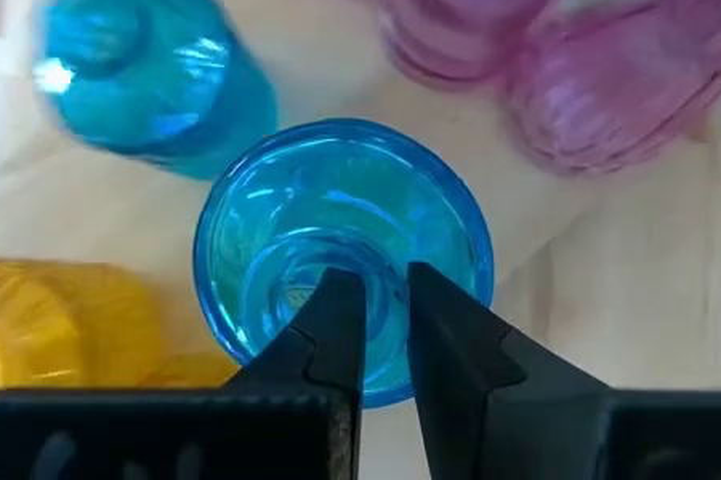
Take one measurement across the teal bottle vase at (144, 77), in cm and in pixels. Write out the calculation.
Real size ≈ 6.0 cm
Edges: (69, 130), (229, 19)
Size in the image = √((229 − 69)² + (130 − 19)²) = 195 px
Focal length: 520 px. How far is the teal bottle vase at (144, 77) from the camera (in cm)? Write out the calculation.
Depth = focal length × real size / size in the image = 520 × 6.0 / 195 = 16.0 cm
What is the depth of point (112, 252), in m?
0.242
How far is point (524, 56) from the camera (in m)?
0.202
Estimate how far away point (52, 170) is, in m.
0.247
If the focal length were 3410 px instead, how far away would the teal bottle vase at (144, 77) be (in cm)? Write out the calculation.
Depth = focal length × real size / size in the image = 3410 × 6.0 / 195 = 104.9 cm
